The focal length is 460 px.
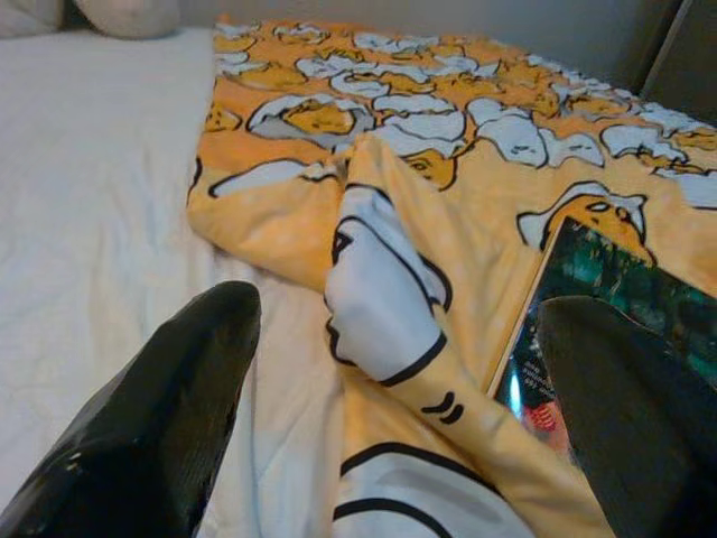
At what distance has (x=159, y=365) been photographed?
0.066 m

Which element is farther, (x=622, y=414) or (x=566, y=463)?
(x=566, y=463)

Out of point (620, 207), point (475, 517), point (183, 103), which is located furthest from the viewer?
point (183, 103)

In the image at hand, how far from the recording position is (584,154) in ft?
1.915

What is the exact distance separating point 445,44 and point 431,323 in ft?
3.380

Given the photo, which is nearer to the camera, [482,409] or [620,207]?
[482,409]

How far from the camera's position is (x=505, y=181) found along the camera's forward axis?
510 millimetres

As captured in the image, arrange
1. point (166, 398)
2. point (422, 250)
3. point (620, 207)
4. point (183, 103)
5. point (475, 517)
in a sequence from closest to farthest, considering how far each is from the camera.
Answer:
point (166, 398) < point (475, 517) < point (422, 250) < point (620, 207) < point (183, 103)

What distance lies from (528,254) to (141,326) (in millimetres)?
288

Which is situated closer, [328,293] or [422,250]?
[328,293]

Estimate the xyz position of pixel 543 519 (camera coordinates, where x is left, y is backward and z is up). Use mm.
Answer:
(-94, -234, -131)

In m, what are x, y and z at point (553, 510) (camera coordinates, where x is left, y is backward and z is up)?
(-0.099, -0.233, -0.126)

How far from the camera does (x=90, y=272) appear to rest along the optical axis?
1.116ft

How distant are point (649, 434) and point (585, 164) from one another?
1.857ft

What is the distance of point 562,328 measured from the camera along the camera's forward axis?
92mm

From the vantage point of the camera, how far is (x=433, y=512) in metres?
0.223

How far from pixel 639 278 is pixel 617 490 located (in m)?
0.327

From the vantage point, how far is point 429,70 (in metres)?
0.888

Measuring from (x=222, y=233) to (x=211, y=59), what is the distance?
593 millimetres

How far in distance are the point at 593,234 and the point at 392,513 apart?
26.9 cm

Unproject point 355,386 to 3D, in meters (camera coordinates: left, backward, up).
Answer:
(0.004, -0.261, -0.068)

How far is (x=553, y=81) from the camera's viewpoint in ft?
2.911

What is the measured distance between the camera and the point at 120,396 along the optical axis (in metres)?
0.062
